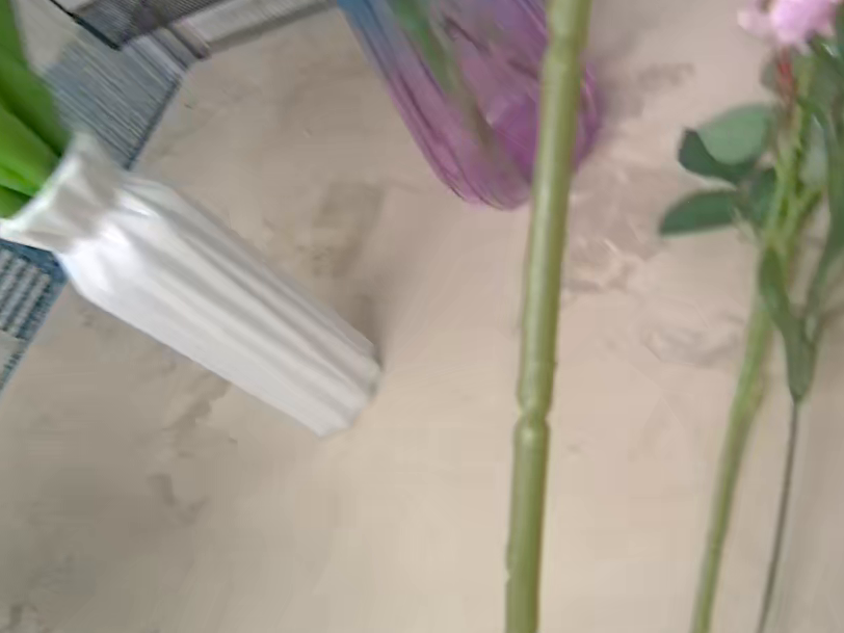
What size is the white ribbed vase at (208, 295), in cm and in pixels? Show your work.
True span ~ 18.1 cm
Endpoints: (44, 188), (369, 399)
Apparent span = sqrt((369 - 44)**2 + (399 - 188)**2) = 387 px
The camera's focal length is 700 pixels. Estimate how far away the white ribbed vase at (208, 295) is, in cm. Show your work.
Distance = focal length * true span / apparent span = 700 * 18.1 / 387 = 32.7 cm
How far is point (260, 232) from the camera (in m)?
0.559
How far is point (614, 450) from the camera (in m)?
0.311
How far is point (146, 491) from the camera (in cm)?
47.2
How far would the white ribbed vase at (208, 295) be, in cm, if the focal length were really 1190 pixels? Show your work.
Distance = focal length * true span / apparent span = 1190 * 18.1 / 387 = 55.7 cm
